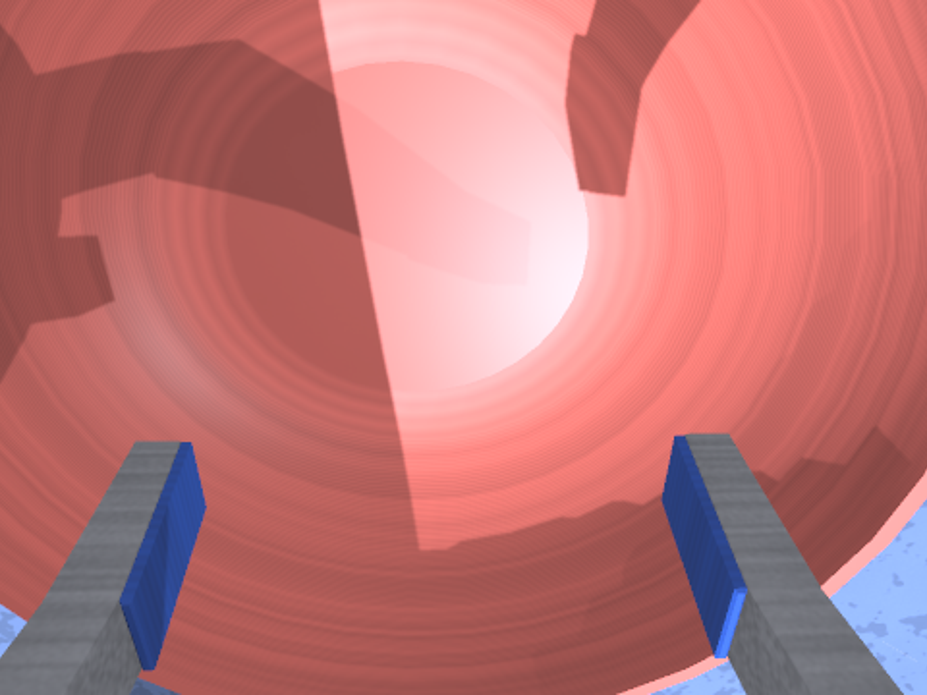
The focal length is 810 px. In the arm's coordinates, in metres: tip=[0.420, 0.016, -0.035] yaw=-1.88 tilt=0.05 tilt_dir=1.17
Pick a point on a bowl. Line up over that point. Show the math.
Bowl: at (420, 304)
Where the gripper would land: (445, 294)
Offset right in the picture ~ -0.005 m
Offset up in the picture ~ -0.002 m
Picture right, in the arm's axes = (cos(yaw), sin(yaw)) = (cos(-1.88), sin(-1.88)) = (-0.304, -0.953)
Picture up, in the arm's axes = (-sin(yaw), cos(yaw)) = (0.953, -0.304)
Move = offset right * picture right + offset up * picture up = -0.005 * (-0.304, -0.953) + (-0.002) * (0.953, -0.304) = (0.000, 0.005) m
Goal = tip + move = (0.420, 0.016) + (0.000, 0.005) = (0.420, 0.021) m
Length of the move = sqrt(0.000**2 + 0.005**2) = 0.005 m
Lined up to begin with (within 0.02 m)? 0.005 < 0.02, so yes
